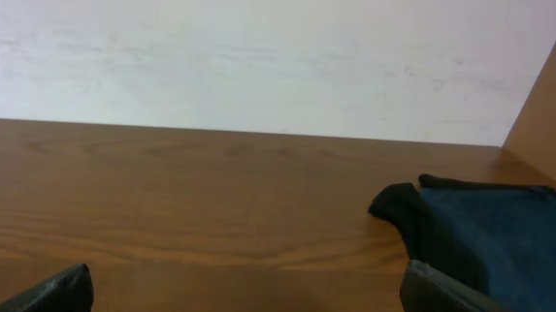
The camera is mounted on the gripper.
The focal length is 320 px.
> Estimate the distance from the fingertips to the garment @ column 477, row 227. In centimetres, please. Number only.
34.6
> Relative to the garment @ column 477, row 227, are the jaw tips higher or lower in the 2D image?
lower
